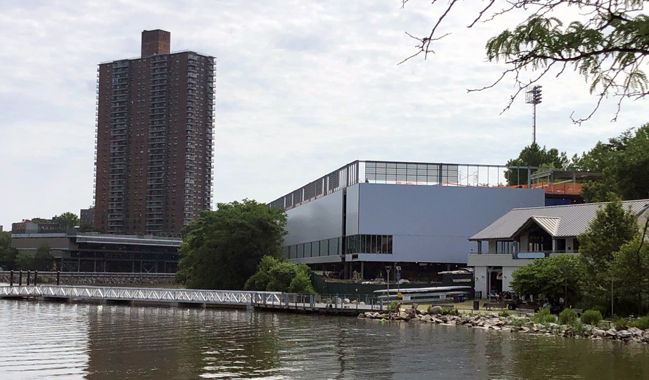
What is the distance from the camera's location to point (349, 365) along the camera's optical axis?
28688 millimetres

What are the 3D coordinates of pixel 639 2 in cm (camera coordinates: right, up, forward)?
(320, 191, 753)

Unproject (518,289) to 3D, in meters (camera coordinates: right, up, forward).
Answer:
(14.18, -7.31, 54.12)

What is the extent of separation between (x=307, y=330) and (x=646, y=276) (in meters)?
20.3

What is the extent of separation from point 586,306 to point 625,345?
10.3m

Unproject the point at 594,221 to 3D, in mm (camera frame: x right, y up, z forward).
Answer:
(18032, -2135, 49312)

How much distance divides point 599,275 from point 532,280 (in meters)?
7.90

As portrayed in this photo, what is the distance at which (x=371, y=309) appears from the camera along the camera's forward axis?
57.9 metres

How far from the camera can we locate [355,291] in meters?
69.1

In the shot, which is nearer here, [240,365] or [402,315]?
[240,365]

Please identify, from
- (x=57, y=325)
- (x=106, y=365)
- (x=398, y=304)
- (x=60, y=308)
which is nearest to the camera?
(x=106, y=365)

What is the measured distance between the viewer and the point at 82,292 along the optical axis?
77.3 m

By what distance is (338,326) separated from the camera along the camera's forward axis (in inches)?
1890

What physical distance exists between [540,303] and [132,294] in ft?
132

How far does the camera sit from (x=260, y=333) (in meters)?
42.0

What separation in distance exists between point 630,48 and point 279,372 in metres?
20.5

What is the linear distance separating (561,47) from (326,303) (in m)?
53.3

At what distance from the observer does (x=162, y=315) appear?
5850 centimetres

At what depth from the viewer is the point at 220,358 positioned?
2981 cm

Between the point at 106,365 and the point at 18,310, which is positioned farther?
the point at 18,310

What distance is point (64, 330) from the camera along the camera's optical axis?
4184cm

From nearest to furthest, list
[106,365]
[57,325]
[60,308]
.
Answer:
[106,365] → [57,325] → [60,308]
